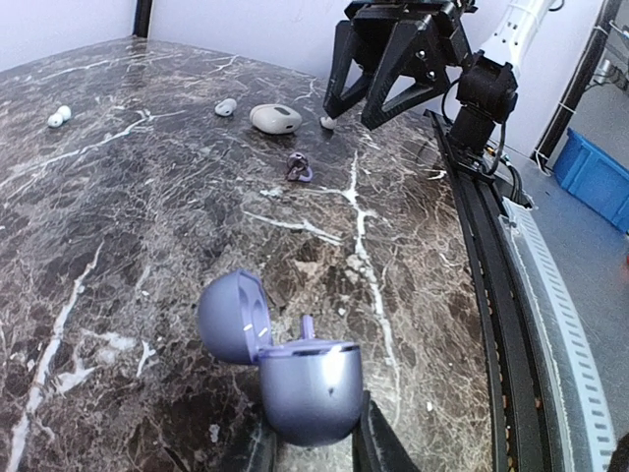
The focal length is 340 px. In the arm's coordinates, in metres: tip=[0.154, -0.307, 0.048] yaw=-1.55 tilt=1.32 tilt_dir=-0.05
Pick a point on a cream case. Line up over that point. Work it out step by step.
Cream case: at (275, 119)
Spot straight below the gripper: (314, 416)
Gap right in the picture: about -0.030 m
Gap up in the picture: about 0.292 m
Picture right, in the arm's axes = (cos(yaw), sin(yaw)) = (cos(-1.55), sin(-1.55)) = (0.021, -1.000)
Picture up, in the arm's axes = (-sin(yaw), cos(yaw)) = (1.000, 0.021)
Move = gap right * picture right + gap up * picture up = -0.030 * (0.021, -1.000) + 0.292 * (1.000, 0.021) = (0.291, 0.036) m
Goal = tip + move = (0.154, -0.307) + (0.291, 0.036) = (0.445, -0.271) m
Length of the move = sqrt(0.291^2 + 0.036^2) = 0.293 m
Lined up before the move (within 0.02 m)? 0.293 >= 0.02, so no
